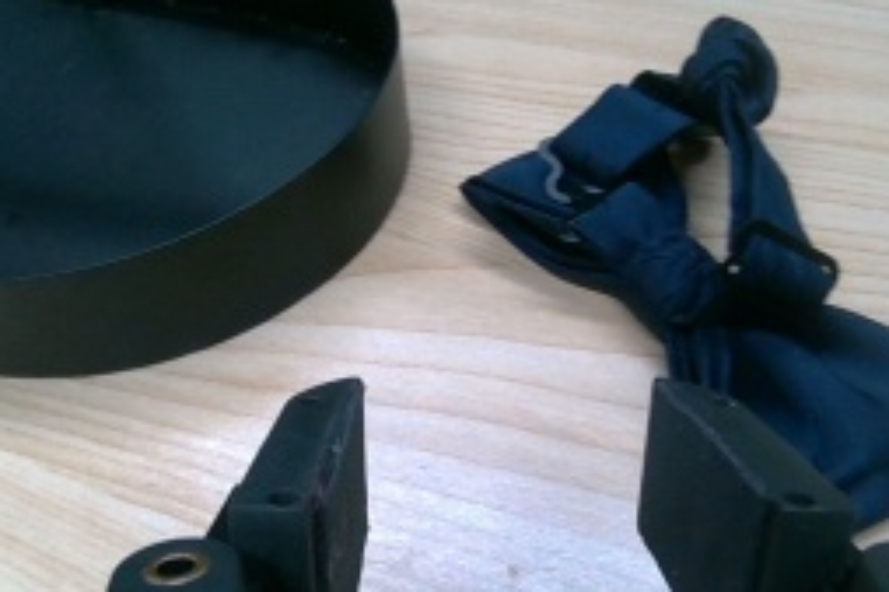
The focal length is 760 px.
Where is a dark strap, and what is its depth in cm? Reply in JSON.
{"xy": [845, 383], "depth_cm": 13.7}
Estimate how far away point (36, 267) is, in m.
0.187
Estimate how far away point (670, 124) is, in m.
0.165
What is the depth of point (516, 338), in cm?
16.6
